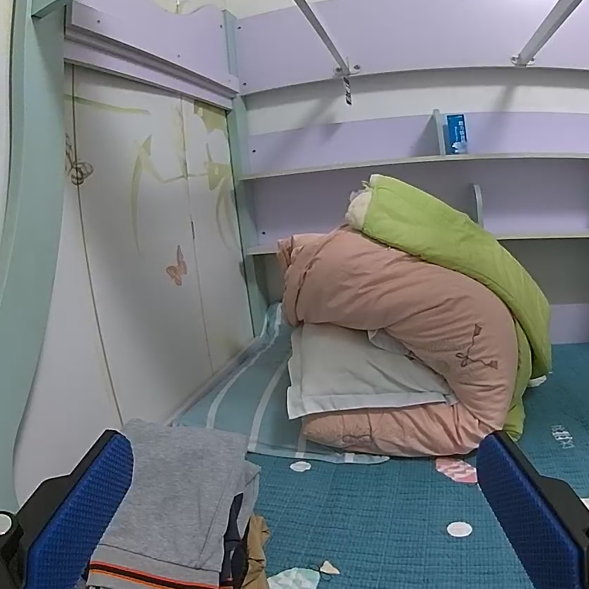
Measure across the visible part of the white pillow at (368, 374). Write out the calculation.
Actual size ~ 15.8 cm
Edges: (364, 332), (372, 407)
Size in the image = sqrt((372 - 364)**2 + (407 - 332)**2) = 75 px
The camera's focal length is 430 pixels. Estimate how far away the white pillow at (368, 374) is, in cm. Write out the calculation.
Distance from the camera = focal length * actual size / size in the image = 430 * 15.8 / 75 = 90.6 cm
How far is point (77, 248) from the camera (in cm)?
69.0
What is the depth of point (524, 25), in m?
1.01
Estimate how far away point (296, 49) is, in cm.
121.5
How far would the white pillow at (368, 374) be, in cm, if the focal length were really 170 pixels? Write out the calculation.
Distance from the camera = focal length * actual size / size in the image = 170 * 15.8 / 75 = 35.8 cm
